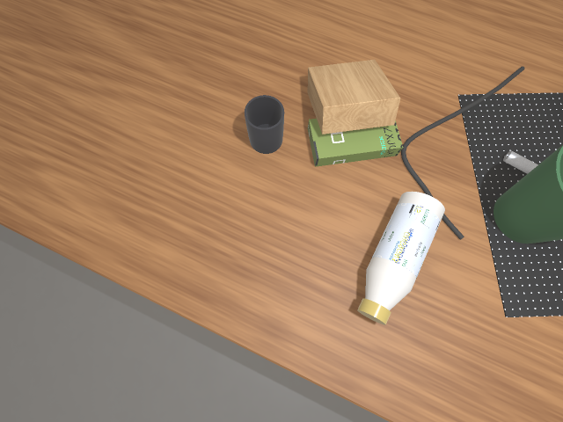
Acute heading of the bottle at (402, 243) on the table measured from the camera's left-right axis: 61°
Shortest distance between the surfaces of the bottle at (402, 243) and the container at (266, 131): 15.3 centimeters
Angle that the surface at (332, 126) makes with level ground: 67°
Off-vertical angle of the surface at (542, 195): 7°
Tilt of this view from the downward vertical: 18°
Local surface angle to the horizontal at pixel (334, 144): 0°
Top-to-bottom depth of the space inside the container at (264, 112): 5.4 centimeters
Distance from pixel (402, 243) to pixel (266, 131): 18.4 centimeters
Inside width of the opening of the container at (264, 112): 3.9 centimeters
